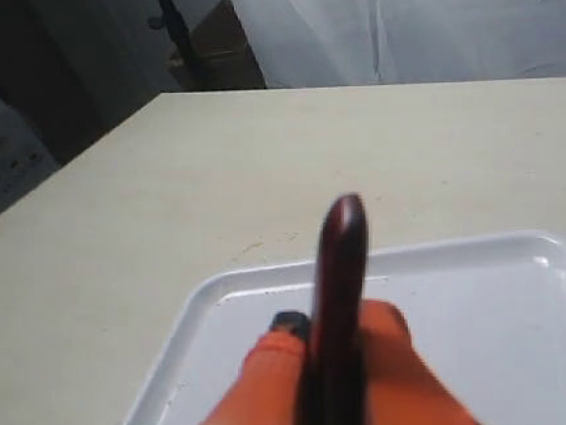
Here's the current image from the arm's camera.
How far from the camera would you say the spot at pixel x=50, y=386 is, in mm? About 457 millimetres.
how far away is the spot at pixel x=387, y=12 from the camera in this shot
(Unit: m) Looks like 0.740 metres.
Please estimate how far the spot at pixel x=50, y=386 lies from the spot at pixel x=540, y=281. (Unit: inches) Just about 12.9 inches.
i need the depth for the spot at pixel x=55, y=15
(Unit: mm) About 1622 millimetres.
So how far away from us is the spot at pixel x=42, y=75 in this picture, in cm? It's 165.7 centimetres away.
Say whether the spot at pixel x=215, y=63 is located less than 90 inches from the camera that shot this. Yes.
